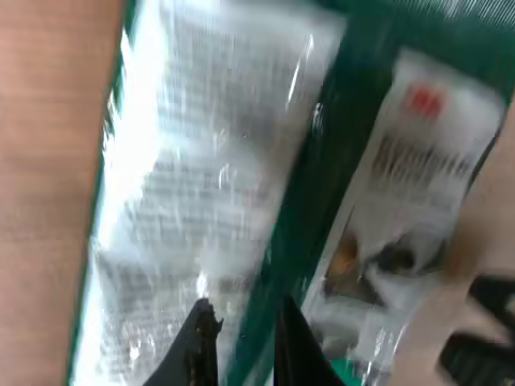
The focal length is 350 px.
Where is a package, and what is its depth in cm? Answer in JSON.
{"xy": [226, 60], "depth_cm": 8.9}
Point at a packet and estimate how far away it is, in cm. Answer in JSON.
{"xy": [420, 85], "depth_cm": 10.2}
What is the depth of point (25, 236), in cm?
9.5
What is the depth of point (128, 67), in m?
0.09
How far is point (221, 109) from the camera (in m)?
0.09
